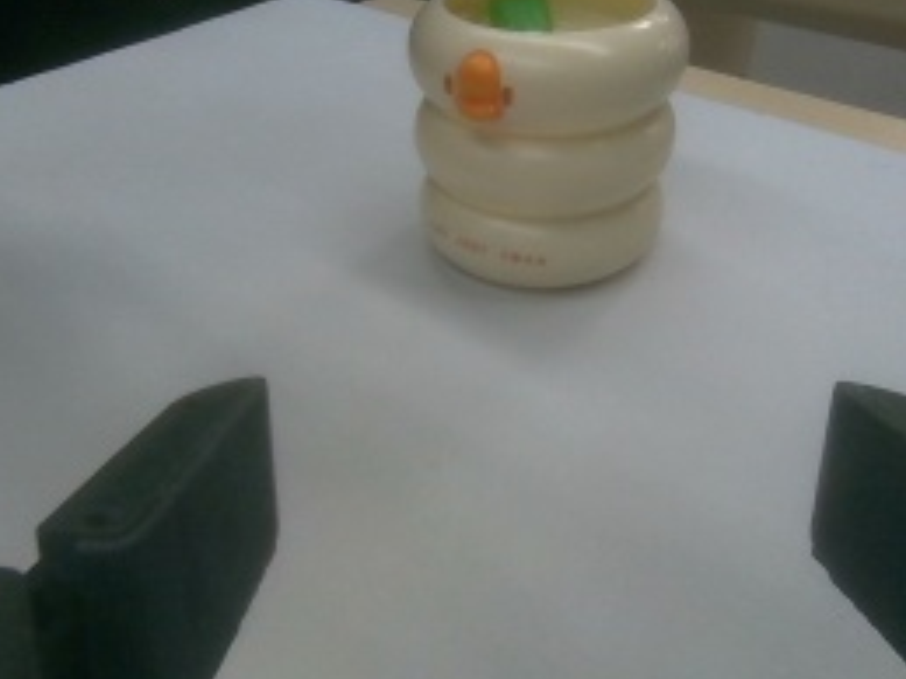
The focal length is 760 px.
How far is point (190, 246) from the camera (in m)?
0.338
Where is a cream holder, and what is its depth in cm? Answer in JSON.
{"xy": [547, 124], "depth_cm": 25.6}
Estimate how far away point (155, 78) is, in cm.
48.7
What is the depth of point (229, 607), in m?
0.084
